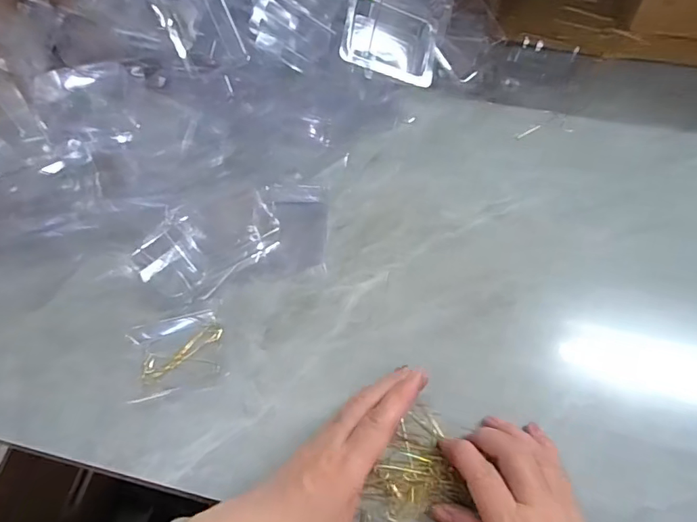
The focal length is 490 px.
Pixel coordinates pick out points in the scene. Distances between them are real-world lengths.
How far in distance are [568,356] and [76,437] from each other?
38.0 centimetres

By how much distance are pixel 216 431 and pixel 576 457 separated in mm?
265

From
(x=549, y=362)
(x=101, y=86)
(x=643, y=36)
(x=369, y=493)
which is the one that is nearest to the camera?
(x=369, y=493)

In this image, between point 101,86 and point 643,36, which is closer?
point 101,86

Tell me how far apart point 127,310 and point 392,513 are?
0.263 meters

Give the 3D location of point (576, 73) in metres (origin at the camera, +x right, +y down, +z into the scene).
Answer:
(0.263, -0.216, 0.566)

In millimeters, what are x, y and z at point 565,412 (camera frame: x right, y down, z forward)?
(165, 115, 373)

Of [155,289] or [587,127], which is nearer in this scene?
[155,289]

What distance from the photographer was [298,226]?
456 millimetres

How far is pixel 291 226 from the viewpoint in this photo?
0.456 meters

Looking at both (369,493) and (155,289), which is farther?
(155,289)

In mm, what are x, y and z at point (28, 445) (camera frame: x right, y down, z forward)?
(-235, 136, 361)

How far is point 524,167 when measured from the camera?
1.646 feet

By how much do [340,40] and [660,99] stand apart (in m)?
0.396

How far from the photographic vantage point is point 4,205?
0.416 meters

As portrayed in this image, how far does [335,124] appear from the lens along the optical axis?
0.510 meters

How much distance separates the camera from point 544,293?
0.416 meters

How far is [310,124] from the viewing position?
1.640 feet

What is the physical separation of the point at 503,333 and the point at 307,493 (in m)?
0.202

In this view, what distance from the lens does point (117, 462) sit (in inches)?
13.81

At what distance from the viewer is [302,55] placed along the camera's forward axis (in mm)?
493

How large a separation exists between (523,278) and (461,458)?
6.79 inches

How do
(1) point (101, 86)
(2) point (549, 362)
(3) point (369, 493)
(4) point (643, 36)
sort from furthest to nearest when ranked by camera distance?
(4) point (643, 36) → (1) point (101, 86) → (2) point (549, 362) → (3) point (369, 493)
